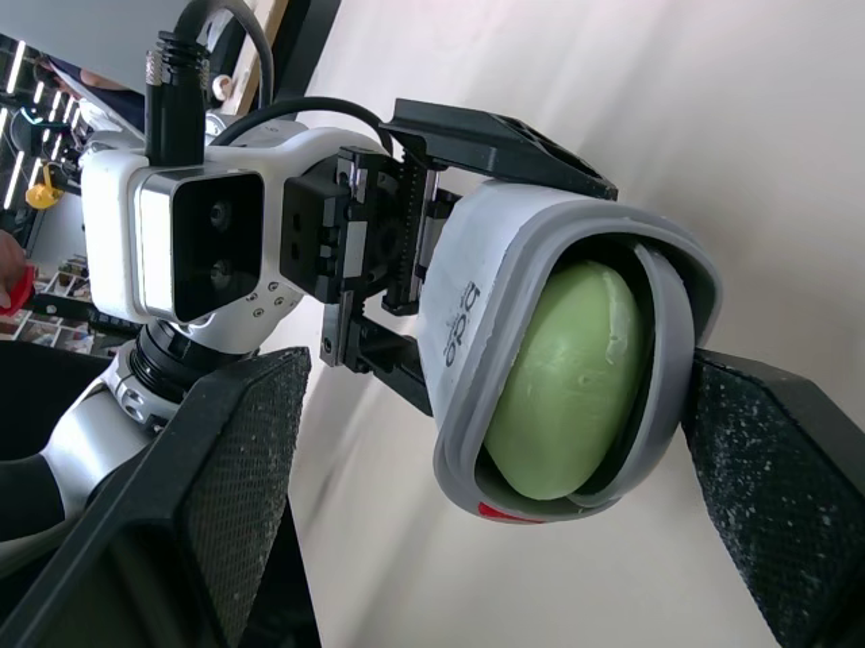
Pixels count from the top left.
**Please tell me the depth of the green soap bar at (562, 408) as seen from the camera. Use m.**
0.085

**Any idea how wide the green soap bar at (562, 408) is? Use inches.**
0.8

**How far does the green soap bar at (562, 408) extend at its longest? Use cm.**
4.2

